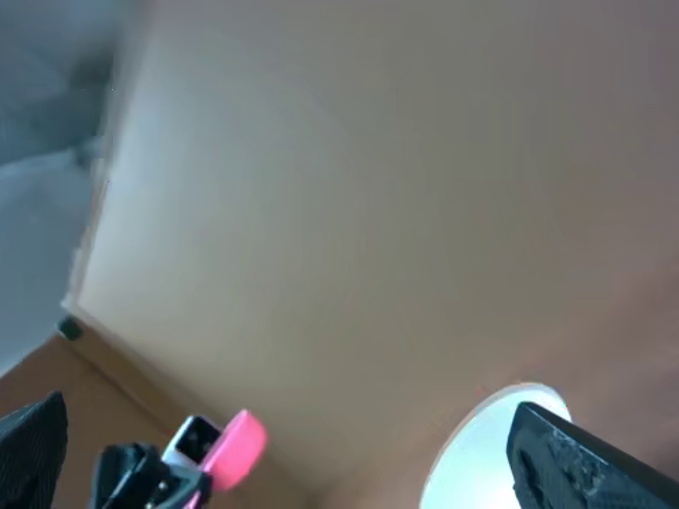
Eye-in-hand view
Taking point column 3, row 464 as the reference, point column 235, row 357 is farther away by 35.2 inches.
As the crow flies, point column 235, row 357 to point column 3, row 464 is 36.6 inches.
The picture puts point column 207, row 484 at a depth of 14.0 inches.
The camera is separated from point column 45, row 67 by 84.3 inches.
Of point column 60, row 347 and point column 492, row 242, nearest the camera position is point column 492, row 242.
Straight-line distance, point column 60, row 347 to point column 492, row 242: 38.4 inches.
